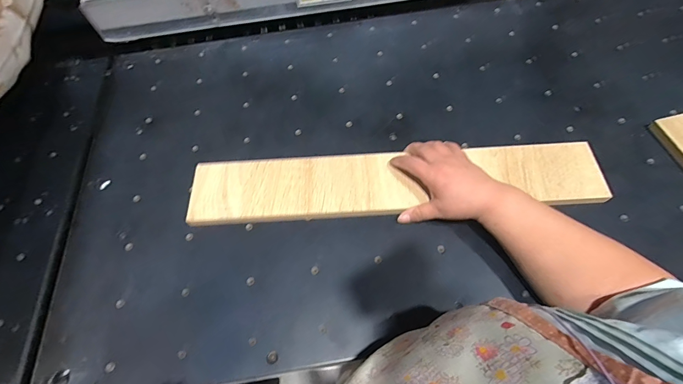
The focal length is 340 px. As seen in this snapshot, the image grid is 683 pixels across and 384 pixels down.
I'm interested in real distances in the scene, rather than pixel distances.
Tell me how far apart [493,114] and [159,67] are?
592 mm

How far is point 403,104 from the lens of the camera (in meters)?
0.556

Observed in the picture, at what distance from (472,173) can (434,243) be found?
0.101 m

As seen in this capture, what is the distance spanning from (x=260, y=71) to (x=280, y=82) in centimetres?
4.8

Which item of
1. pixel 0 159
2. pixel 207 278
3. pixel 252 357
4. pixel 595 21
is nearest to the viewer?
pixel 252 357

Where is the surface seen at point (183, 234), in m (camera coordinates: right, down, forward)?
(-0.215, 0.057, 0.462)

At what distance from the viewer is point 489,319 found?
0.262m

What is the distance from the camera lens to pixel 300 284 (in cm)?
42.3

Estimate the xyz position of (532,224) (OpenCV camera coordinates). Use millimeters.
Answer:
(209, 35, 372)

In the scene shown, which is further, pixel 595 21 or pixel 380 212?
pixel 595 21

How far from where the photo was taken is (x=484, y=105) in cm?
55.1

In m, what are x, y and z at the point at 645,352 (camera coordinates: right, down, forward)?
(0.184, 0.097, 0.205)

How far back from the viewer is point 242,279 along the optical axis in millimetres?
430

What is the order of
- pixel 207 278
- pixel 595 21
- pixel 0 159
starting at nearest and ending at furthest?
1. pixel 207 278
2. pixel 0 159
3. pixel 595 21

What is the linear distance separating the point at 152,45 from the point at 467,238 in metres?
1.012

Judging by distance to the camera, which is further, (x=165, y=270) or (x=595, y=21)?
(x=595, y=21)

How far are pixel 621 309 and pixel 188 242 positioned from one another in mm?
476

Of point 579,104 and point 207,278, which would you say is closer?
point 207,278

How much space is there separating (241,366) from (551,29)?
2.450 feet

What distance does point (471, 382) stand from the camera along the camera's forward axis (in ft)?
0.736

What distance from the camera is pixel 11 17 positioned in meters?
0.413

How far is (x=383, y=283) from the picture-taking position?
0.421 meters

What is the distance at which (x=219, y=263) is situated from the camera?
0.441m
